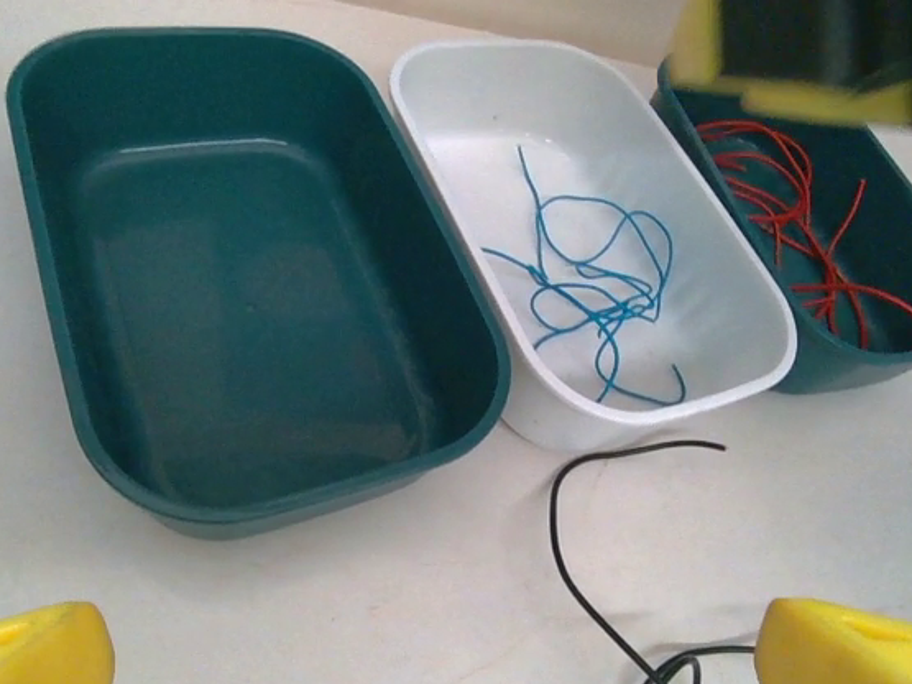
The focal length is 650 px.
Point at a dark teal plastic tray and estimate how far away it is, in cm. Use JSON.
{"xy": [280, 344], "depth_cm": 31.2}
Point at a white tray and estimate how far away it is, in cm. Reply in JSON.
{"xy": [474, 99], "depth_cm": 39.7}
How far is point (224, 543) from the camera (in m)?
0.265
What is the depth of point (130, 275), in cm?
30.7
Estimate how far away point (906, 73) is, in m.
0.167
